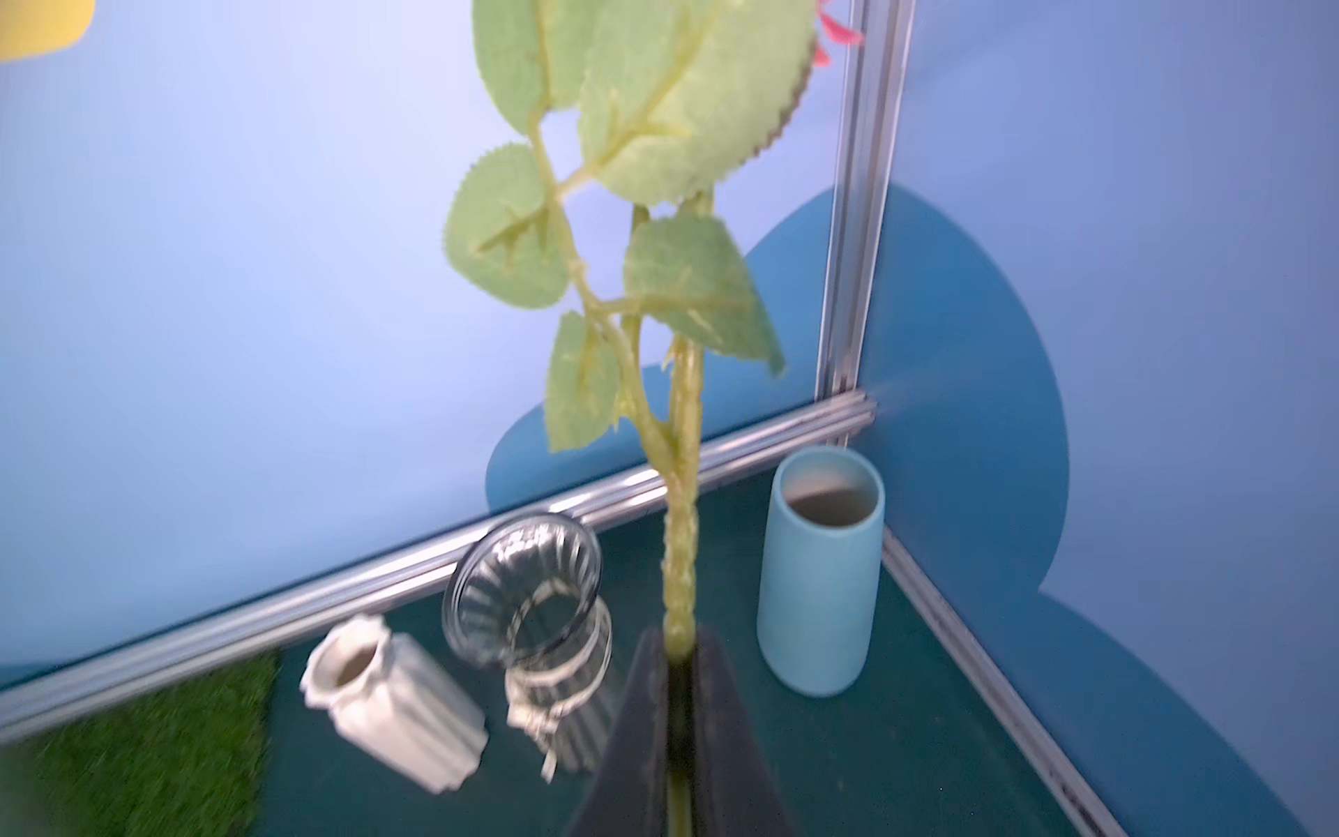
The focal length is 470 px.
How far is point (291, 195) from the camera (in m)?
0.31
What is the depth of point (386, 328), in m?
0.38
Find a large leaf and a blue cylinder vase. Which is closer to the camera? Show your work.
Large leaf: pixel (694, 68), depth ≈ 6.6 cm
Blue cylinder vase: pixel (797, 602), depth ≈ 33.1 cm
Compare the depths: 6.6 < 33.1
Answer: large leaf
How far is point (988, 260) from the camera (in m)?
0.34
